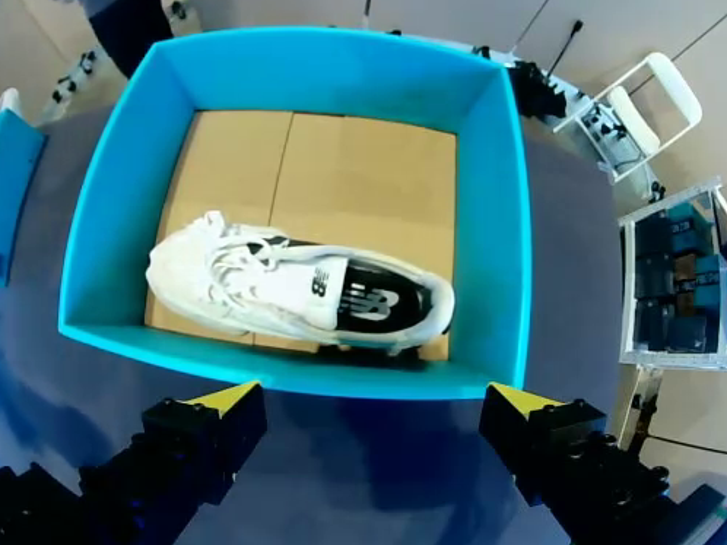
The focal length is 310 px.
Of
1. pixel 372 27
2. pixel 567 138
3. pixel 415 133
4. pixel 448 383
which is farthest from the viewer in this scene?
pixel 567 138

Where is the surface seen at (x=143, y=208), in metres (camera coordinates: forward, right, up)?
(0.274, -0.246, 0.072)

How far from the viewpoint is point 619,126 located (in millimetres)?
1347

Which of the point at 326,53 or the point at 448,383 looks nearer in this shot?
the point at 448,383

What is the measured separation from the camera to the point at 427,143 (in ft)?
1.168

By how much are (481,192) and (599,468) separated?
0.276 metres

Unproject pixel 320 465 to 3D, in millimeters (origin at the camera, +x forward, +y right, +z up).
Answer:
(292, -50, -214)

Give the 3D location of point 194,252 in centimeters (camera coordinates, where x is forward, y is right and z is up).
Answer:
(24.2, -14.8, 1.8)

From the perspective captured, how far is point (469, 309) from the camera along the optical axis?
0.287 metres

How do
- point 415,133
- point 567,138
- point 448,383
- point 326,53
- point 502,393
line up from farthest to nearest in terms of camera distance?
point 567,138 → point 415,133 → point 326,53 → point 448,383 → point 502,393

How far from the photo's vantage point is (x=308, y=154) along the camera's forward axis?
0.340 metres

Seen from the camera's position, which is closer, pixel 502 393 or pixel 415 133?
pixel 502 393

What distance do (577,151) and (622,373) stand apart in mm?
1260

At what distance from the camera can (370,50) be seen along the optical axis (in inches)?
9.44

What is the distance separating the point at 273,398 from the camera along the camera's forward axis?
0.300m

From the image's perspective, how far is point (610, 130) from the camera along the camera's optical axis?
4.525 ft

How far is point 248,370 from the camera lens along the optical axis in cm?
17.8

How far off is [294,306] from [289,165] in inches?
7.61

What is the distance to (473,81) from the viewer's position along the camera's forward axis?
0.260 m

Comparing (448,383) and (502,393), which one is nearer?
(502,393)

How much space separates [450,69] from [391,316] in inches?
9.84

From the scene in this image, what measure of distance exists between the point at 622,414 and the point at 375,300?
5.928 ft

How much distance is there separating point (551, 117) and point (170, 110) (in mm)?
1835
